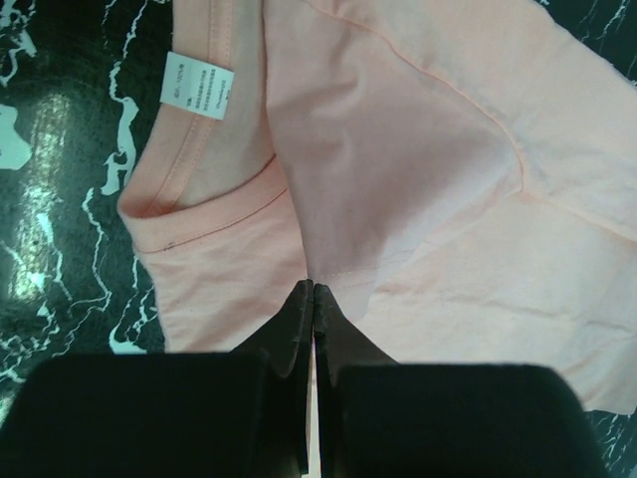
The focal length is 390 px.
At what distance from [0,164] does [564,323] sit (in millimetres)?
486

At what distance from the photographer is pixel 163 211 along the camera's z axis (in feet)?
0.720

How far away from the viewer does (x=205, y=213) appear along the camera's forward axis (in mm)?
227

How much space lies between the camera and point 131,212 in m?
0.211

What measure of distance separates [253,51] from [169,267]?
131 millimetres

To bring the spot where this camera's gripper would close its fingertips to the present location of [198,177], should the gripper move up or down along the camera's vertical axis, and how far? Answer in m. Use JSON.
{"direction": "up", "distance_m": 0.056}

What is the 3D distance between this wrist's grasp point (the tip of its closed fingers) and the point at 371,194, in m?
0.113

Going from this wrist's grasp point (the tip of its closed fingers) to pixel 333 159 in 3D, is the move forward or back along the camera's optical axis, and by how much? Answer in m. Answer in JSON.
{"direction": "forward", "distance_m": 0.085}

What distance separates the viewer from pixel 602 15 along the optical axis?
28.3 centimetres

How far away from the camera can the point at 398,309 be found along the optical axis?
31.4 centimetres

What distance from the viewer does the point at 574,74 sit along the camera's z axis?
0.293 metres

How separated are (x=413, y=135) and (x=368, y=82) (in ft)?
0.150

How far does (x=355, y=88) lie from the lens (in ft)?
0.764

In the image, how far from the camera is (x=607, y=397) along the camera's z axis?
0.505m

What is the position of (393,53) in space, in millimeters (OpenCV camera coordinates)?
(45, -116, 236)

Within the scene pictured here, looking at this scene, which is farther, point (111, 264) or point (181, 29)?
point (111, 264)

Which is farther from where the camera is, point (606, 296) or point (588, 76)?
point (606, 296)

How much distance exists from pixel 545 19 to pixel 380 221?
18.6 cm

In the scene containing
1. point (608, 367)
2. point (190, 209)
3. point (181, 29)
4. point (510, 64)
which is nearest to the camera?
point (181, 29)

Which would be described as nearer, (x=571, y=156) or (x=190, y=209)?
(x=190, y=209)

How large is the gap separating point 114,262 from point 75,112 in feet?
0.271

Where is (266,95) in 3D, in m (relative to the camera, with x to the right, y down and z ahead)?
(-0.030, -0.083, 0.218)

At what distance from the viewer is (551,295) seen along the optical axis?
1.250ft

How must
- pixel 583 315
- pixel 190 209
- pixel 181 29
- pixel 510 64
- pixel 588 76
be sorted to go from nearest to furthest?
1. pixel 181 29
2. pixel 190 209
3. pixel 510 64
4. pixel 588 76
5. pixel 583 315

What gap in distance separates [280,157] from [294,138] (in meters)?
0.014

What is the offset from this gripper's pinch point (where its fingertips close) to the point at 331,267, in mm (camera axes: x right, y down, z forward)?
(9, -4, 84)

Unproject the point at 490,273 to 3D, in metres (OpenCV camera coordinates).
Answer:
(0.149, 0.027, 0.338)
